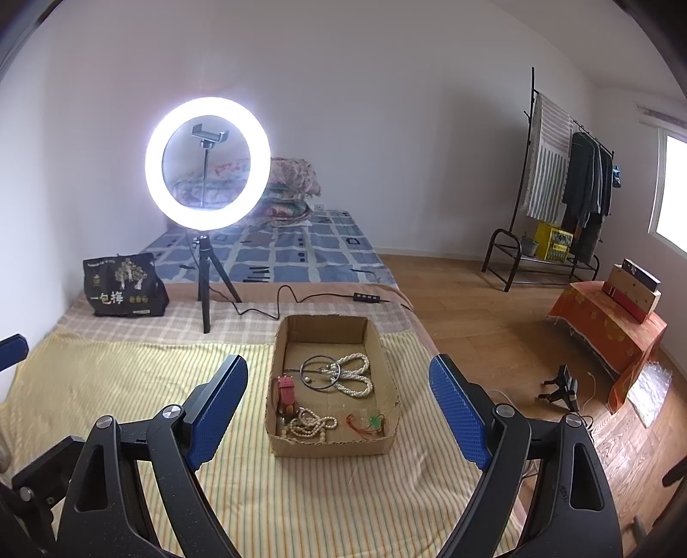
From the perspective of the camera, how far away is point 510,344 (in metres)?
1.069

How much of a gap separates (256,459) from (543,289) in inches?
89.77

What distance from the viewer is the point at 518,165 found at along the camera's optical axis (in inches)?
65.61

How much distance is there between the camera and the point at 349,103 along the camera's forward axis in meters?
1.392

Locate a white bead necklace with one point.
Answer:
(354, 376)

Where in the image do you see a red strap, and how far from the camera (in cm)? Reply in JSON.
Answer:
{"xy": [286, 393], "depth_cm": 33.5}

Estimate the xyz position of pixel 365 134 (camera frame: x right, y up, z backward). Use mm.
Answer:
(176, 972, -1506)

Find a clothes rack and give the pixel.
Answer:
(513, 214)

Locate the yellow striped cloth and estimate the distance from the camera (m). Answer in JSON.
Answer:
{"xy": [129, 386], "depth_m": 0.334}

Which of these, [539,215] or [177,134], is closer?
[177,134]

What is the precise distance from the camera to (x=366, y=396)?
1.334 ft

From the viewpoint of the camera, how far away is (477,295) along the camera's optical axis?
4.878 ft

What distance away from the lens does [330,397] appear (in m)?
0.399

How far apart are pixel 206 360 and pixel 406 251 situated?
174.2 centimetres

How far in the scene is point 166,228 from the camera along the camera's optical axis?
113.0 centimetres

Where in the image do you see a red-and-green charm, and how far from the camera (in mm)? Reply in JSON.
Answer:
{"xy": [378, 422], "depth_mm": 353}

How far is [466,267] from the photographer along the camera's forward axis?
1.893 meters

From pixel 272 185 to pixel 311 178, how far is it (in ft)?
0.620

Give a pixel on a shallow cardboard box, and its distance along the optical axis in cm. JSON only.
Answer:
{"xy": [331, 447], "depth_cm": 27.4}

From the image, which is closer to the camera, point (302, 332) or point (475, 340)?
point (302, 332)

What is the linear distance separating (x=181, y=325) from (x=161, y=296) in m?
0.099

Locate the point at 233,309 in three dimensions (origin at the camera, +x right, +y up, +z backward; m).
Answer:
(-0.247, -0.058, -0.588)

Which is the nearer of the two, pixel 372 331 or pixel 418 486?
pixel 418 486
